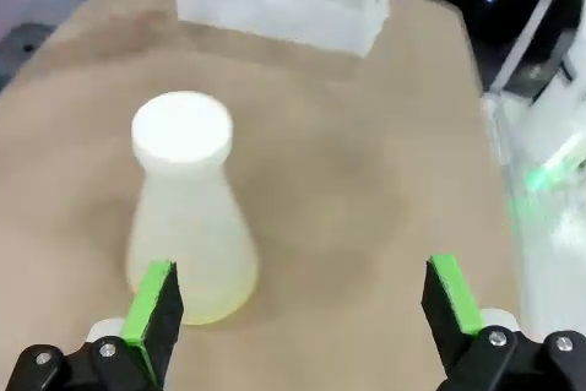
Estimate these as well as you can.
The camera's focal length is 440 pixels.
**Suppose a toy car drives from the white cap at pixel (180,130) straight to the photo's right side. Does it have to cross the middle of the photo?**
yes

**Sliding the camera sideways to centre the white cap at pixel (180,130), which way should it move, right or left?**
left

